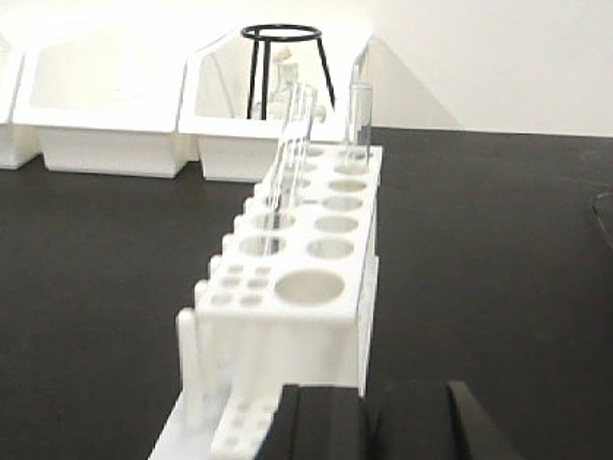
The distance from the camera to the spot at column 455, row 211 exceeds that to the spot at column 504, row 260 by 88 mm.
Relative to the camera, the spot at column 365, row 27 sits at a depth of 836 mm.
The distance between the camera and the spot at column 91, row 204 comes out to 662 mm.
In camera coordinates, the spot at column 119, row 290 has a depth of 517 mm.
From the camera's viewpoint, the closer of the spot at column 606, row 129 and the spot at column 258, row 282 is the spot at column 258, row 282.
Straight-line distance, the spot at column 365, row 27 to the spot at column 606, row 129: 306 mm.
